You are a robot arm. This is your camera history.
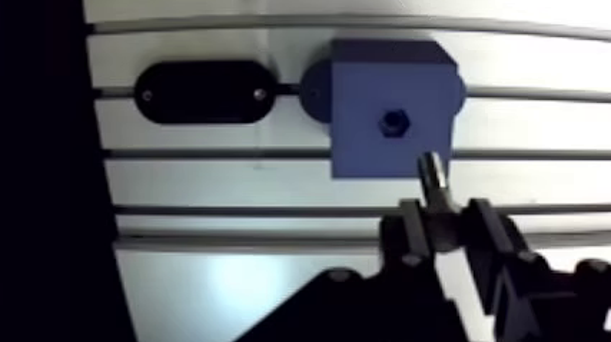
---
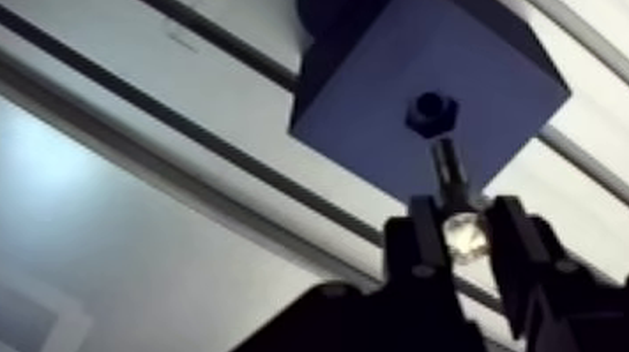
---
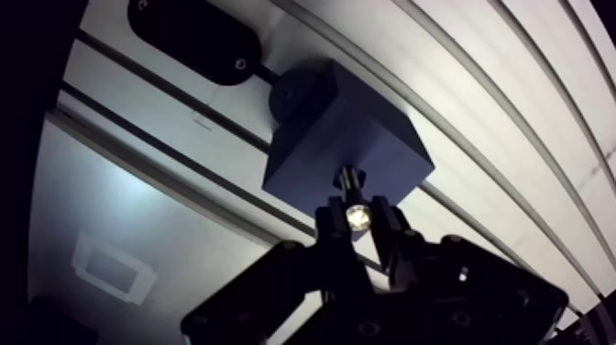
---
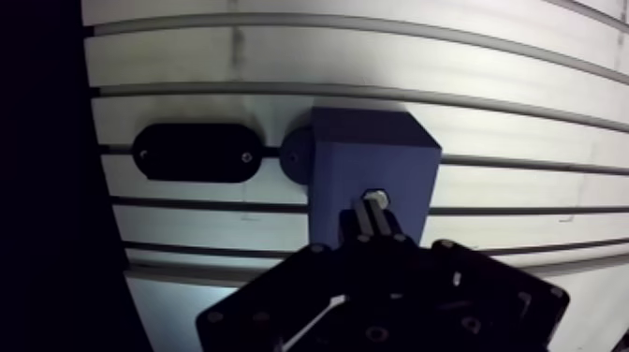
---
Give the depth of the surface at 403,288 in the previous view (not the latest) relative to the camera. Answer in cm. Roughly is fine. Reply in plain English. 11 centimetres or so.
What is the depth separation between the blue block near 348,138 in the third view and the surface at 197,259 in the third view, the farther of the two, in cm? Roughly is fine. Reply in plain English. About 14 centimetres further away.
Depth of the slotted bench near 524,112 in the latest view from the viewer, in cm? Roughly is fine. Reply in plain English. 26 centimetres or so.
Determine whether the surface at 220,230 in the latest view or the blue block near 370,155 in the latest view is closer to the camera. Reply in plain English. The blue block near 370,155 in the latest view sits closer.
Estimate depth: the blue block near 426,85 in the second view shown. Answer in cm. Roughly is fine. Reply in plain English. I'd say 23 centimetres.
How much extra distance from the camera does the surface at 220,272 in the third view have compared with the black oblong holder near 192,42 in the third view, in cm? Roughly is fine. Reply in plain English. 13 centimetres, approximately.
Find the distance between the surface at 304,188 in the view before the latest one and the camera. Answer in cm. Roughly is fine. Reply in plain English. Its depth is about 21 centimetres.
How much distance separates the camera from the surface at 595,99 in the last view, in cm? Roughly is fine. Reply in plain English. The depth is 25 centimetres.
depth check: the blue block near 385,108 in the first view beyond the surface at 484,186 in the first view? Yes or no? no
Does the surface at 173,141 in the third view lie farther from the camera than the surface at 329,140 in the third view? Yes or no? yes
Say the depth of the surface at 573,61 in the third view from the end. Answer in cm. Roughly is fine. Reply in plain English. I'd say 30 centimetres.
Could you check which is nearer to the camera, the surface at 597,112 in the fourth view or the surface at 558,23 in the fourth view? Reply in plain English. The surface at 558,23 in the fourth view is closer to the camera.
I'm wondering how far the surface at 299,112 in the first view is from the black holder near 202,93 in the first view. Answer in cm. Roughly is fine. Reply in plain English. They're about 7 centimetres apart.
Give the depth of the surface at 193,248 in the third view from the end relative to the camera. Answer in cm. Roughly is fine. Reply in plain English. Roughly 35 centimetres.
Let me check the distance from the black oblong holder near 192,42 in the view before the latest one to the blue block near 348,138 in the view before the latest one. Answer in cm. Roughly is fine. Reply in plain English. Somewhere around 12 centimetres.
